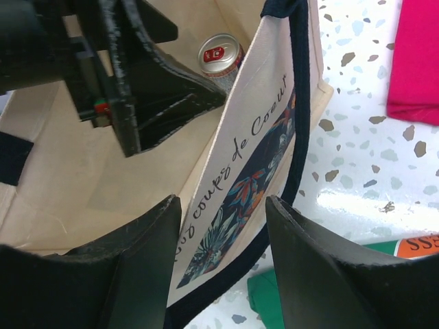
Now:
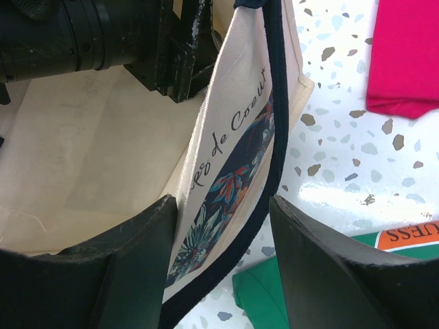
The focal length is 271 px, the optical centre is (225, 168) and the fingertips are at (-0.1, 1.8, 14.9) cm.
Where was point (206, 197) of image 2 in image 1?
[224, 200]
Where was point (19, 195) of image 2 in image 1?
[45, 195]
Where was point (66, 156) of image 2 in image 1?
[88, 159]
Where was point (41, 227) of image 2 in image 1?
[62, 227]
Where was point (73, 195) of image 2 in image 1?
[97, 195]
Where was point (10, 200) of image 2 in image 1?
[37, 200]
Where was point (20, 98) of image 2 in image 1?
[49, 104]
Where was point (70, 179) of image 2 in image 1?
[92, 180]
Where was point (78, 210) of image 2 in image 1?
[100, 209]
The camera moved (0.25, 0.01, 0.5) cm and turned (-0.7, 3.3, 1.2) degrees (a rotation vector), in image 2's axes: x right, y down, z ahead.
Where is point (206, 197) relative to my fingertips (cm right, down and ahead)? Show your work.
Match in image 1: (224, 200)
Lens distortion: small
Without the rotation = (224, 200) rotated by (0.7, -3.3, -1.2) degrees = (209, 197)
Parallax in x = 209 − 206 = 3 px, too small to triangulate
Estimated depth ≈ 16.0 cm
Right of the camera = (x − centre x) × depth / focal length = (206 − 225) × 16.0 / 271 = -1.1 cm
Down from the camera = (y − centre y) × depth / focal length = (197 − 168) × 16.0 / 271 = 1.7 cm
From the fingertips = (right, down, depth) − fingertips = (-1.1, 1.7, 16.0) − (-0.1, 1.8, 14.9) = (-1.0, -0.1, 1.1) cm
If I closed now, would that point be between the fingertips? maybe
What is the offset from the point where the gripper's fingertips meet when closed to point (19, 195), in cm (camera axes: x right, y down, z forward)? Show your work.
Match in image 1: (45, 195)
Lens distortion: small
Without the rotation = (45, 195) rotated by (0.7, -3.3, -1.2) degrees = (22, 197)
Parallax in x = 22 − 19 = 3 px, too small to triangulate
Estimated depth ≈ 22.8 cm
Right of the camera ≈ -17.6 cm
Down from the camera ≈ 2.2 cm
From the fingertips = (right, down, depth) − fingertips = (-17.6, 2.2, 22.8) − (-0.1, 1.8, 14.9) = (-17.5, 0.4, 7.9) cm
If I closed now, would that point be between the fingertips? no
